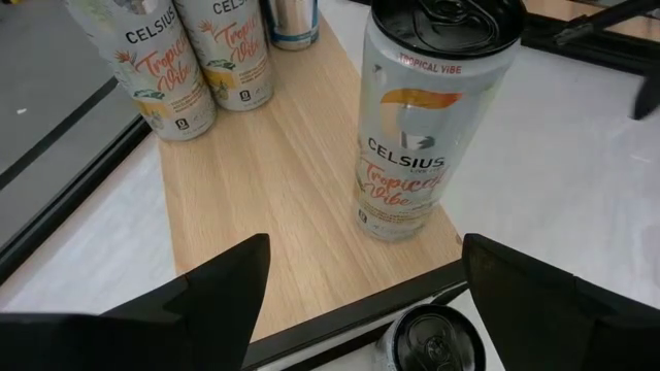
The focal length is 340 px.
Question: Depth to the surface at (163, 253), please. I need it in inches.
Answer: 15.3 in.

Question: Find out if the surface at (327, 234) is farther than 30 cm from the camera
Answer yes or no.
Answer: No.

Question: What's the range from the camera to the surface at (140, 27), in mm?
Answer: 197 mm.

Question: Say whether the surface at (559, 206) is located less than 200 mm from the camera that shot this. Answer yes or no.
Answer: No.

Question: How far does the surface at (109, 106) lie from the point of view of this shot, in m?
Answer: 1.641 m.

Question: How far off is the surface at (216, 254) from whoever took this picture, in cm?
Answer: 23.7 cm.

